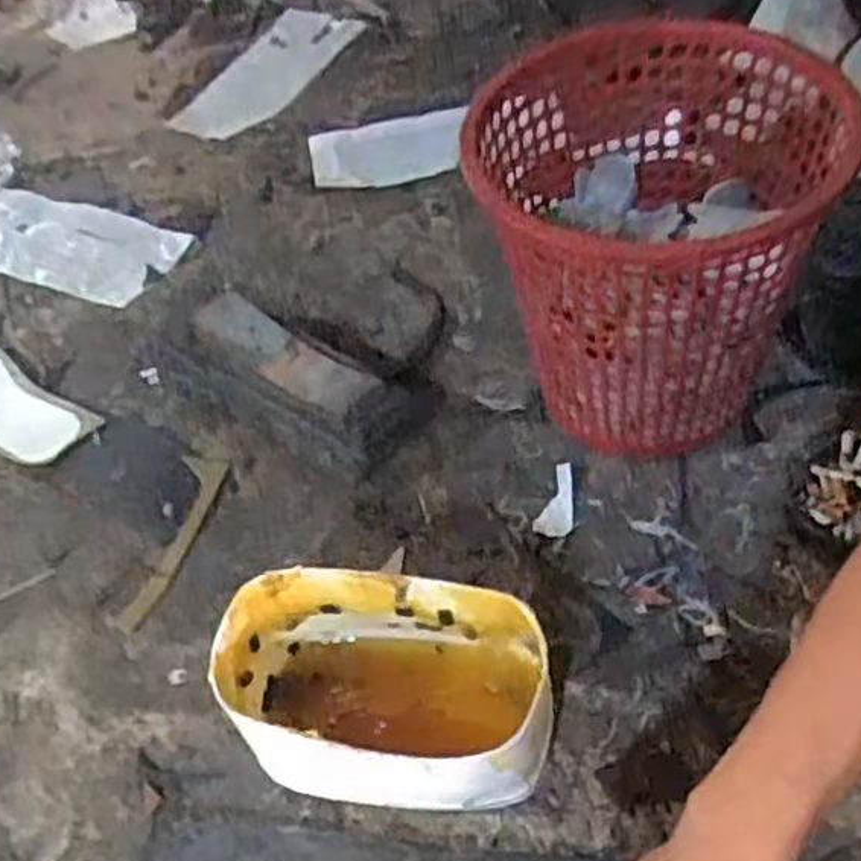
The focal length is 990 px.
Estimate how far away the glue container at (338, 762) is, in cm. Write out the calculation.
Edge pixels: (210, 688), (551, 688)
Actual span: about 22.3 cm
Span in the image = 551 - 210 = 341 px
Distance = focal length * actual span / span in the image = 990 * 22.3 / 341 = 64.7 cm
